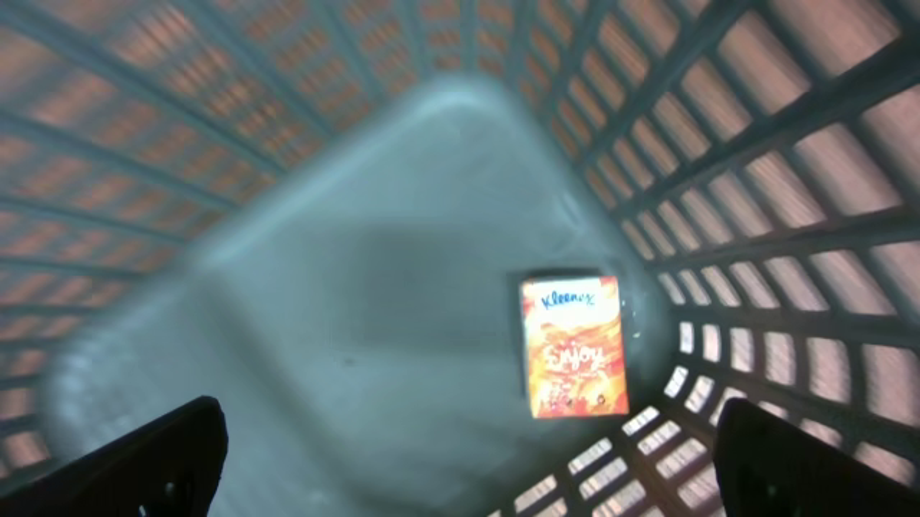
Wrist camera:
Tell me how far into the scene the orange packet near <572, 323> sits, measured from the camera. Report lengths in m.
0.251 m
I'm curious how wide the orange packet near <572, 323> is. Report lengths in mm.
51 mm
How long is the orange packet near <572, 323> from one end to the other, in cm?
7.2 cm
